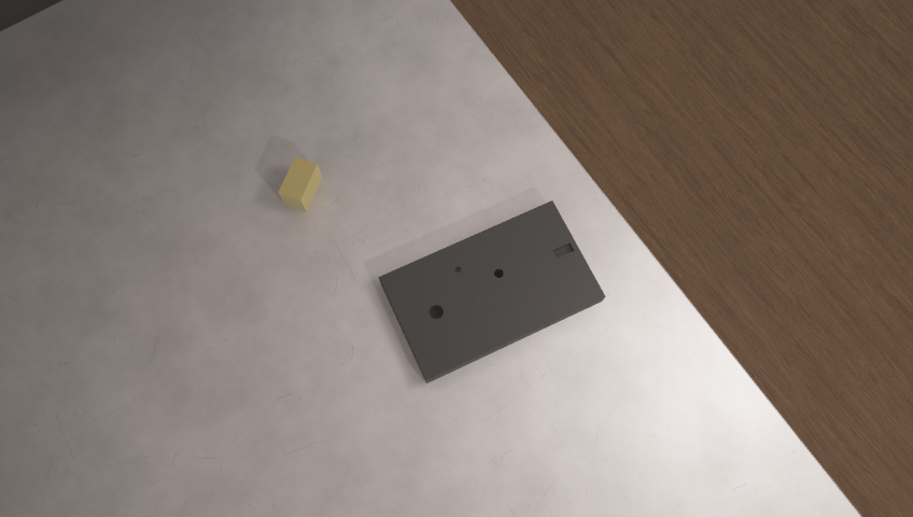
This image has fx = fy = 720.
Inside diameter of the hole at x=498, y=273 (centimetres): 0.9 centimetres
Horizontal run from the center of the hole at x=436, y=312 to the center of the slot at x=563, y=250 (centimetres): 13.4 centimetres
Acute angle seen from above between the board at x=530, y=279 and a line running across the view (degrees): 25 degrees
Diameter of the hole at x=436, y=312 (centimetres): 1.3 centimetres
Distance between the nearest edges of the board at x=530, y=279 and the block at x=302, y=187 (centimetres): 10.3 centimetres
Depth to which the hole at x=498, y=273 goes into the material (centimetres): 1.6 centimetres
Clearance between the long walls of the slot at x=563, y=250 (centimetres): 0.9 centimetres
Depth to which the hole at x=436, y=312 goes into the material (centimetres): 1.1 centimetres
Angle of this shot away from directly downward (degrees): 18 degrees
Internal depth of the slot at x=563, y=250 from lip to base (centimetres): 0.5 centimetres
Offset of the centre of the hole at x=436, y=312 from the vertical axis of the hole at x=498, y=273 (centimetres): 6.9 centimetres
